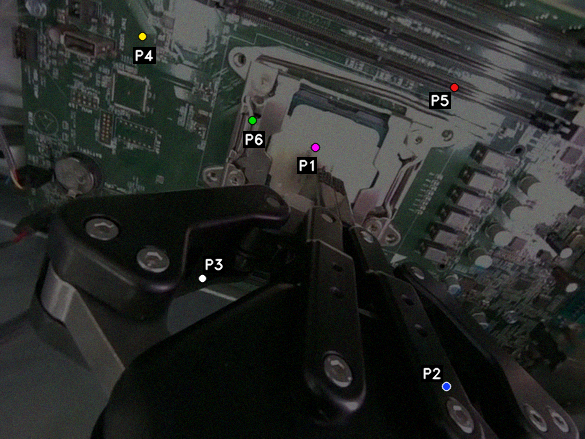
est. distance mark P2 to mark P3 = 67 millimetres.
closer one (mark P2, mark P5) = Mark P2.
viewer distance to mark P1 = 157 millimetres.
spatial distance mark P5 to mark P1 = 61 millimetres.
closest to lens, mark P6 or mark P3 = Mark P3.
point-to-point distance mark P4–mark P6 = 57 millimetres.
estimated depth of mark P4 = 151 millimetres.
